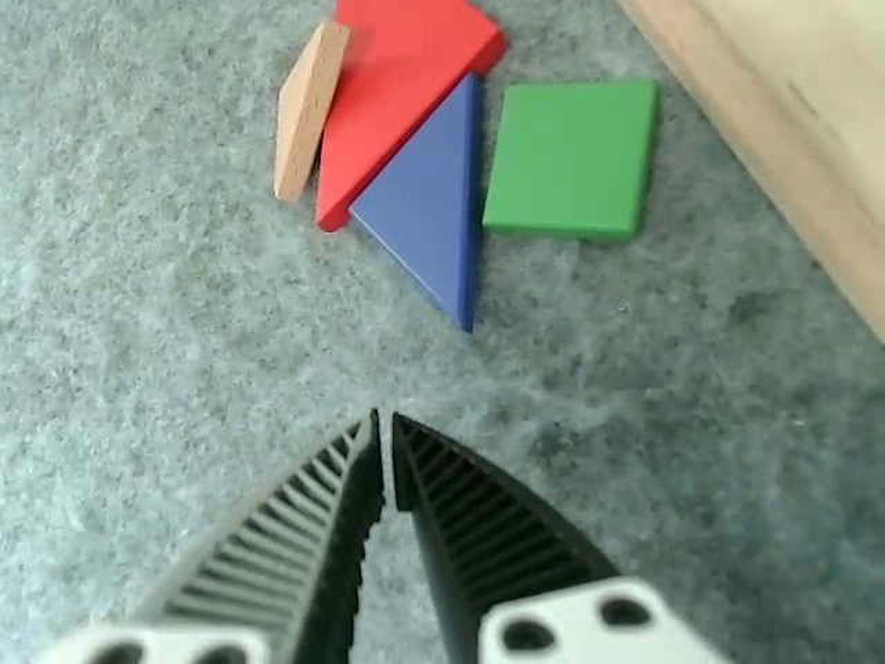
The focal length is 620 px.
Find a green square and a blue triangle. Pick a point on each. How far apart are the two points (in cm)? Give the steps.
Green square: at (573, 151), depth ≈ 14.1 cm
Blue triangle: at (419, 208), depth ≈ 15.5 cm
Difference across the image ≈ 3.7 cm
Depth difference = 15.5 - 14.1 = 1.4 cm
Distance = √(difference across the image² + depth difference²) = √(3.7² + 1.4²) = 4.0 cm
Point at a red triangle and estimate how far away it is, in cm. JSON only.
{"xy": [412, 49], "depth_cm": 16.2}
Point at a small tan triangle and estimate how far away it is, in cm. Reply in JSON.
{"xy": [309, 89], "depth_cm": 16.0}
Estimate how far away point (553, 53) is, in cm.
15.8
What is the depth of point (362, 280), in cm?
16.6
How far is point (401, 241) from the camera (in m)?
0.156
